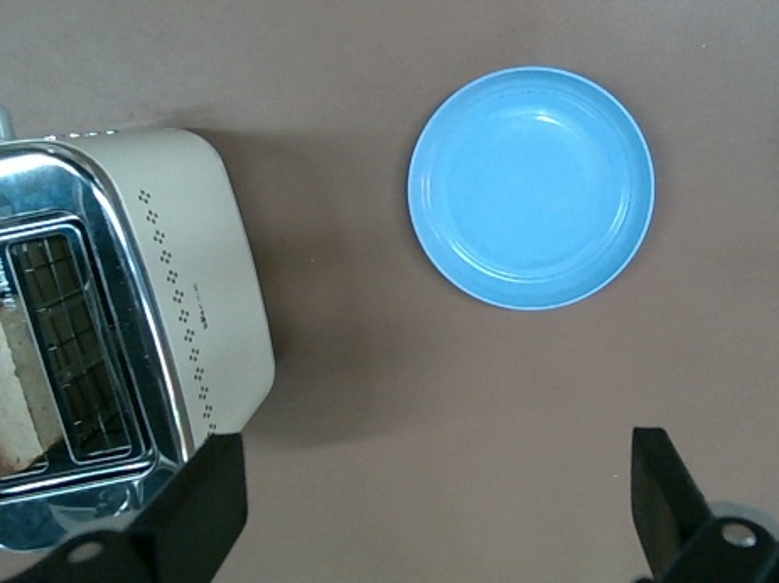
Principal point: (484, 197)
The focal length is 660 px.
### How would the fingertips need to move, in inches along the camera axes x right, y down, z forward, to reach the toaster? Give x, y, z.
(-8.2, -1.6, 8.1)

